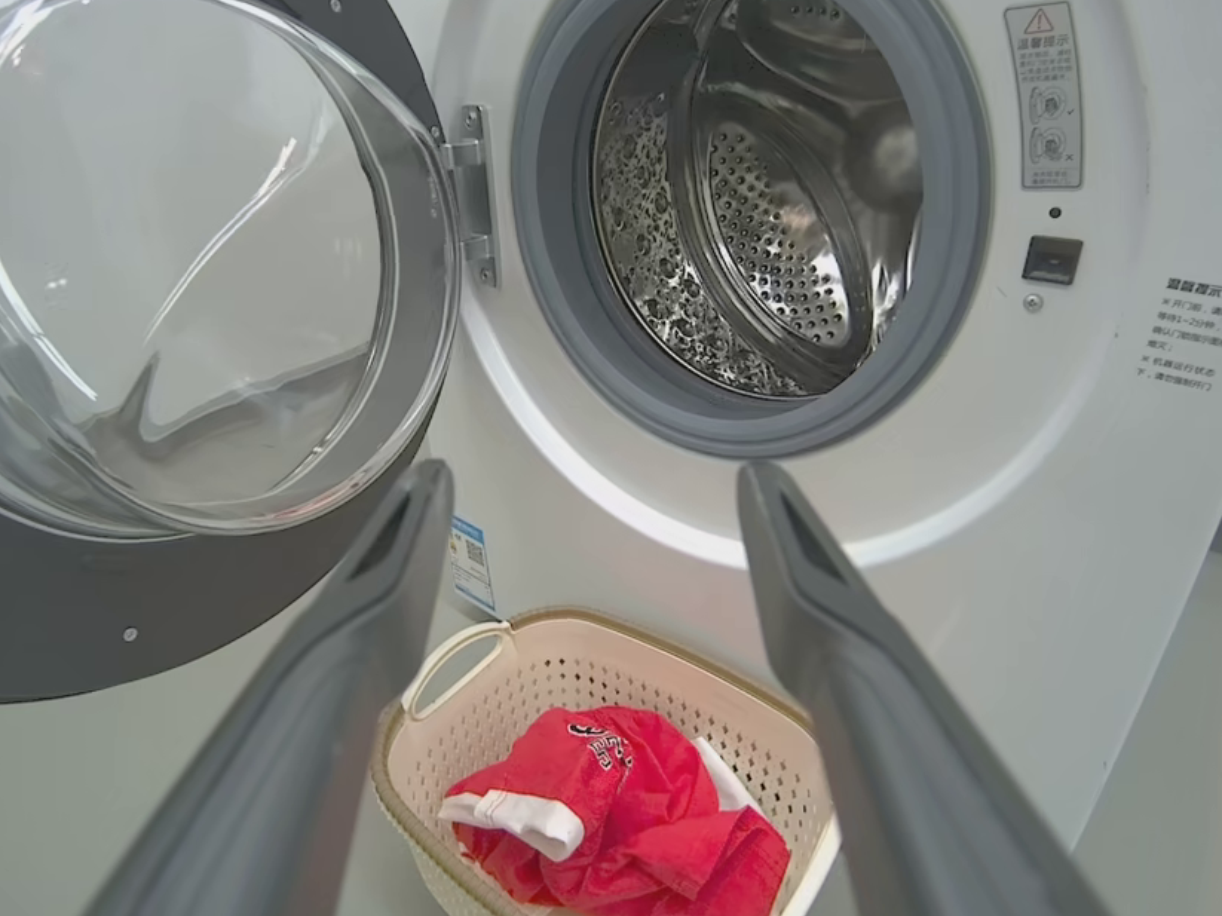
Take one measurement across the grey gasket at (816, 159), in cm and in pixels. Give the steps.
True size ≈ 30.2 cm
Opposite edges: (516, 220), (986, 126)
Apparent size = √((986 − 516)² + (220 − 126)²) = 479 px
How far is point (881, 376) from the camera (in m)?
0.432
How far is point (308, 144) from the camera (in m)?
0.400
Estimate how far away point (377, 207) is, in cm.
44.0
